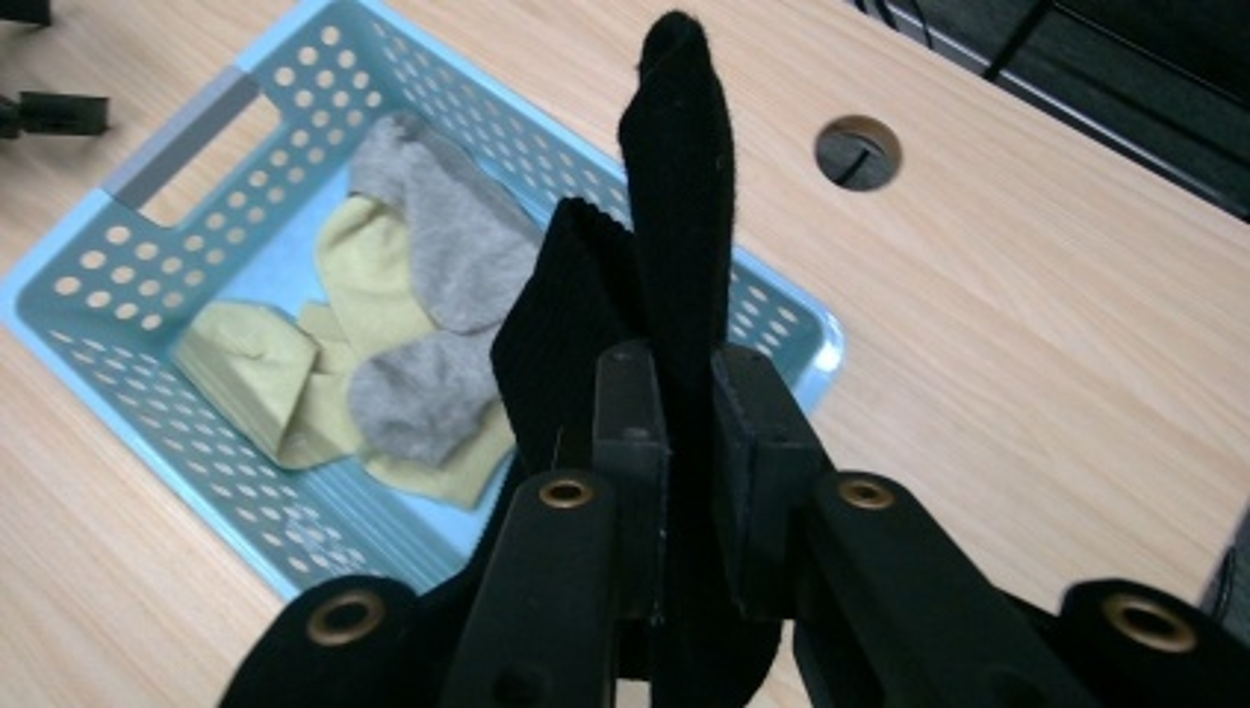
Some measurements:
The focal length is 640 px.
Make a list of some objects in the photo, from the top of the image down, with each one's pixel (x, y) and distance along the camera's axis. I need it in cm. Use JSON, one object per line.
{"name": "gray sock", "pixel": [473, 246], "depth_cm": 33.9}
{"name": "light green sock", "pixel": [364, 252], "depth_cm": 34.6}
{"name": "blue plastic basket", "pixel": [104, 299], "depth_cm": 29.6}
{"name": "light green sock", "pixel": [252, 361], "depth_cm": 32.8}
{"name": "gray sock", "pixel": [423, 399], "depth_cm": 29.8}

